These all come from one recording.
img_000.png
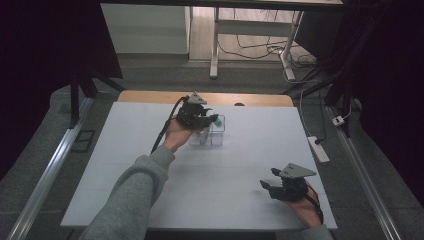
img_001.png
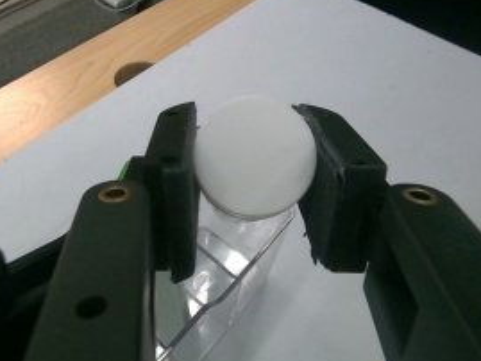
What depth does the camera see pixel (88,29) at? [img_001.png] 142.6 centimetres
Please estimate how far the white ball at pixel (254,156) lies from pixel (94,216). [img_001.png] 4.4 centimetres
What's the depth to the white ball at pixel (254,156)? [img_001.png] 9.9 centimetres
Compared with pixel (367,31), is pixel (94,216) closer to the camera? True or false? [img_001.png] true
